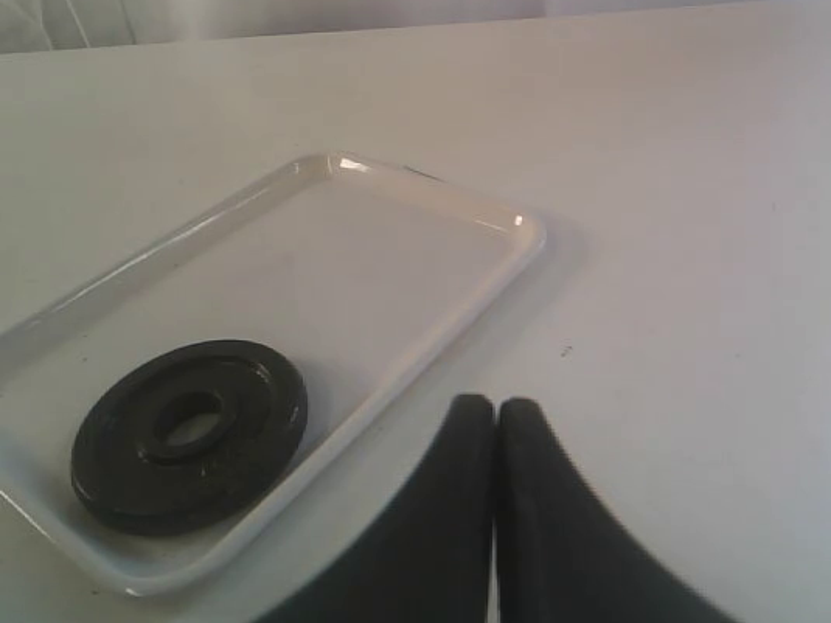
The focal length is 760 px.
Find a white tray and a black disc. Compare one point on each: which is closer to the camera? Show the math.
White tray: pixel (353, 266), depth: about 44.4 cm
Black disc: pixel (152, 483), depth: about 30.6 cm
Depths: 30.6 < 44.4
Answer: black disc
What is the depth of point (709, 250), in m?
0.419
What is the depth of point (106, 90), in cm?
70.4
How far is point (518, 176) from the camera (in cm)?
50.6
